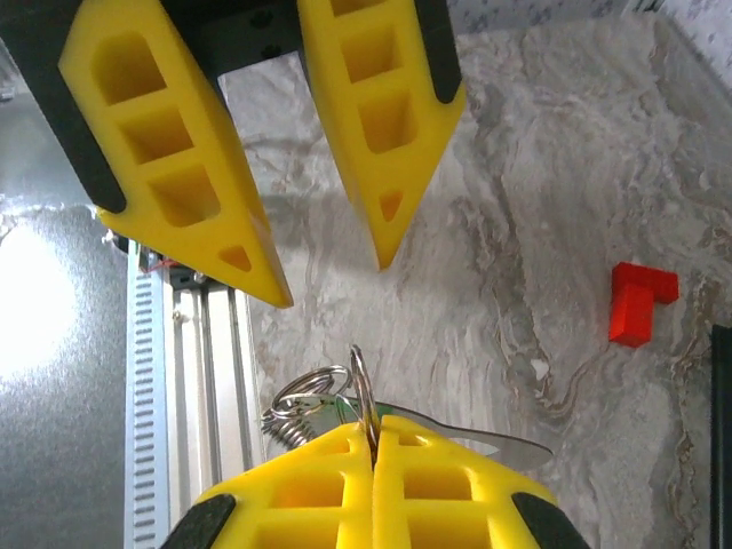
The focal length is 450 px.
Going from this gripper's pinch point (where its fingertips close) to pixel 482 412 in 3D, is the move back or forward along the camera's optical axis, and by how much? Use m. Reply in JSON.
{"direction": "forward", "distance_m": 0.354}

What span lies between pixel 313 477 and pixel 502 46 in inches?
29.98

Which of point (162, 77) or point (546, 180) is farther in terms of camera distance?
point (546, 180)

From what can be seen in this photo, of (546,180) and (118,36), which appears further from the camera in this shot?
(546,180)

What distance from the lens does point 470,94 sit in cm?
64.1

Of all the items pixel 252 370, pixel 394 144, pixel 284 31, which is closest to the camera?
pixel 394 144

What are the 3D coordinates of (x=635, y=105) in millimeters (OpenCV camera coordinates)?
(387, -245, 639)

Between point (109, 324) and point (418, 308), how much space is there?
337mm

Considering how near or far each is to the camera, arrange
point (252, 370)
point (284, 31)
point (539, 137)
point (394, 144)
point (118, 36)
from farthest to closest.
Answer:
point (539, 137) → point (252, 370) → point (284, 31) → point (394, 144) → point (118, 36)

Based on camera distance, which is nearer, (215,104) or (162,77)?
(162,77)

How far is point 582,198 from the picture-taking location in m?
0.565

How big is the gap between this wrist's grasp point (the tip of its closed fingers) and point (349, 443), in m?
0.013

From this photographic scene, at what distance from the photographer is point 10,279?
0.501m

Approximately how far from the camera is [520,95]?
64.3cm

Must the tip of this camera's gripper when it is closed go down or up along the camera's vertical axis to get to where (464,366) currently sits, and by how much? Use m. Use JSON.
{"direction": "down", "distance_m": 0.060}

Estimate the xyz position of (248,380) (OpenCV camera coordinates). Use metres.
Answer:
(-0.122, 0.108, 0.457)

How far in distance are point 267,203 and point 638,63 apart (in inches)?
23.76

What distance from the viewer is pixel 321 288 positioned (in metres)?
0.503

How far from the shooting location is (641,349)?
47.8 cm

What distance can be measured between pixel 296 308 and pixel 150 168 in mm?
416

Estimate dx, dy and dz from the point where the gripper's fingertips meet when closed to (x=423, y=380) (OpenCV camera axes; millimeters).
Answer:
(57, 73, 367)

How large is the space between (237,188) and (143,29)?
0.100 ft

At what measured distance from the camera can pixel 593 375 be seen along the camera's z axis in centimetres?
46.5

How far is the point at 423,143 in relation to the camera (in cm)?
8.9

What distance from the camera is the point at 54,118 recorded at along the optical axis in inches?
3.03

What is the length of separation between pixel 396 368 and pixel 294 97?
1.342 ft

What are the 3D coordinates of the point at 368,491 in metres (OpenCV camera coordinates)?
(0.000, 0.031, 0.065)
